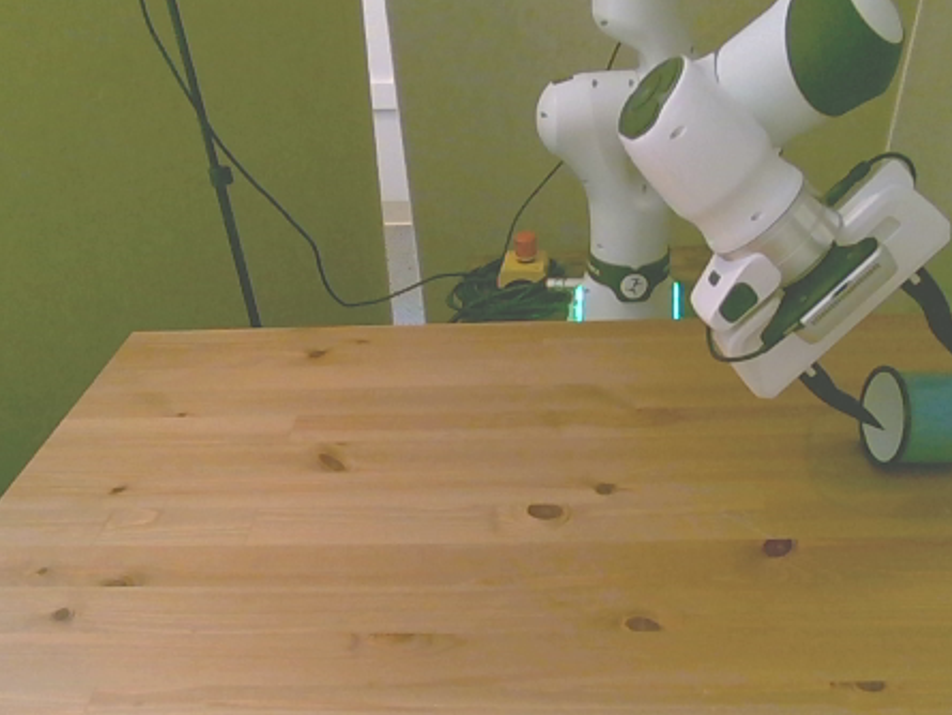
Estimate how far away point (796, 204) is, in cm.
61.0
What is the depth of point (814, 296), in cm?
66.3
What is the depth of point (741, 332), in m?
0.660
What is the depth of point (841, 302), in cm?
66.3
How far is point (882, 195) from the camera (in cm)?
63.2
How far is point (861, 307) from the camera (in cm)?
66.5
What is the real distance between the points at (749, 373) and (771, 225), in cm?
12.7
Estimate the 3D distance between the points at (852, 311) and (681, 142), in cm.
20.5
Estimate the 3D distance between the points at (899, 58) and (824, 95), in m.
0.056
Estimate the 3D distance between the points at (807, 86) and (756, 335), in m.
0.189
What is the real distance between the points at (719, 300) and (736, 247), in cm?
4.3
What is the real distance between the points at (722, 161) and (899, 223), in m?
0.161
